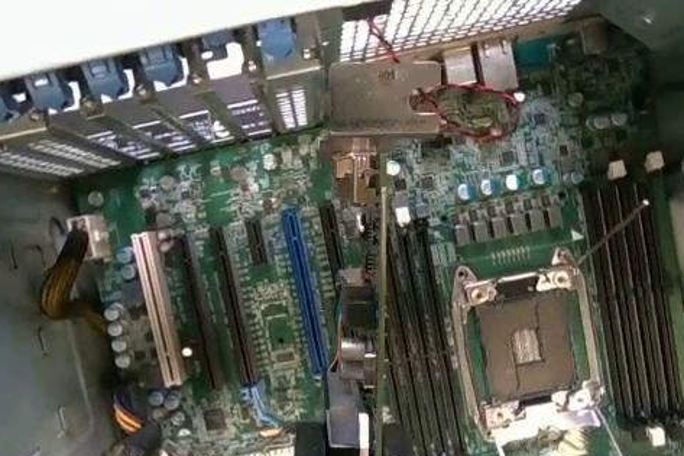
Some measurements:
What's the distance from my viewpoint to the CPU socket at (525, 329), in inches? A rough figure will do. 12 inches
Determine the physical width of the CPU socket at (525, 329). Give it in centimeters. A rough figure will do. 8 centimeters
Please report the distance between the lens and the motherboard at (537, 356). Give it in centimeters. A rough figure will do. 32 centimeters
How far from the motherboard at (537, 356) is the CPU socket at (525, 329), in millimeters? 17 millimeters
